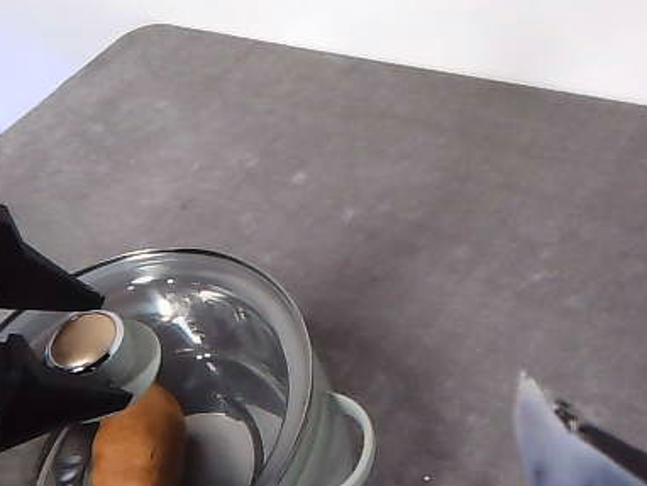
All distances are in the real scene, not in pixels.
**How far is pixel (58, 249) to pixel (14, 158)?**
20.8 centimeters

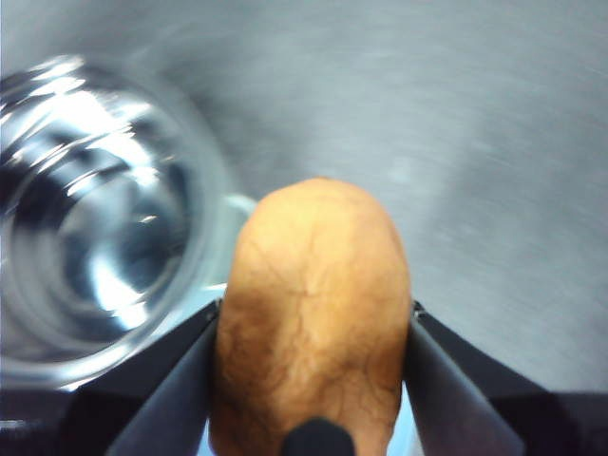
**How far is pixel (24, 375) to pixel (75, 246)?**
15.6 centimeters

